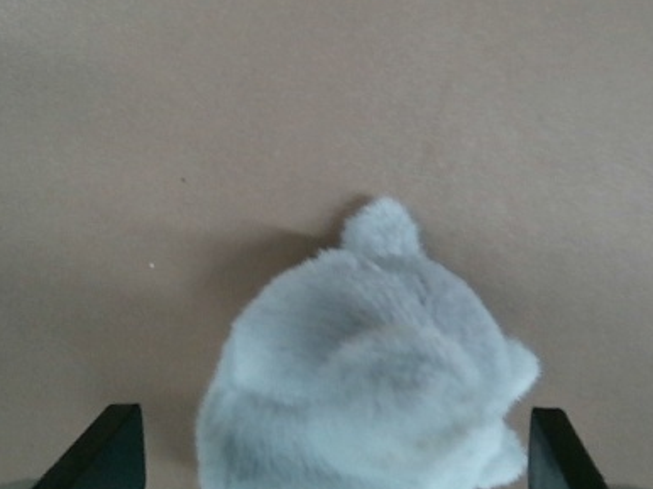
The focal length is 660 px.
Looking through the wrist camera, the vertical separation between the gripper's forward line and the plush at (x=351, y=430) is 0.8 centimeters up.
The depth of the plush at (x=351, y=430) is 15.4 centimeters.
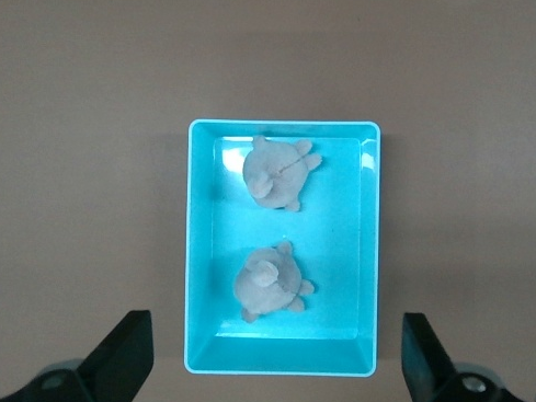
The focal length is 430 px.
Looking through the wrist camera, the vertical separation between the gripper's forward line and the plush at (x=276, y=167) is 3.8 centimeters up.
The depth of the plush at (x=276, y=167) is 59.4 centimeters.
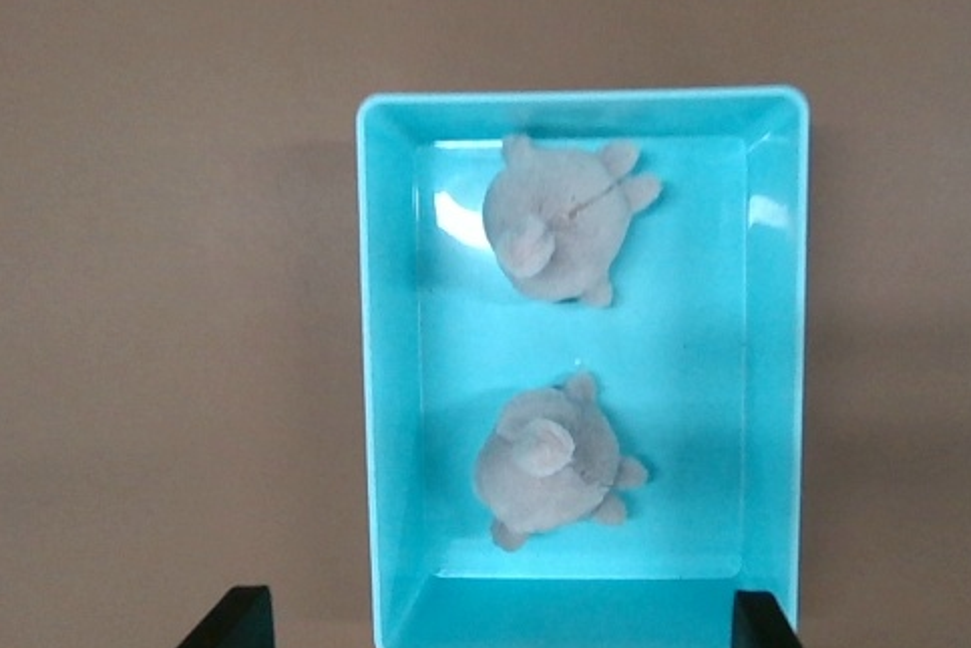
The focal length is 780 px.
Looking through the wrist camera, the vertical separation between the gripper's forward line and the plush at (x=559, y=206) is 11.6 centimeters up.
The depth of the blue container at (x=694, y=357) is 52.9 centimeters.
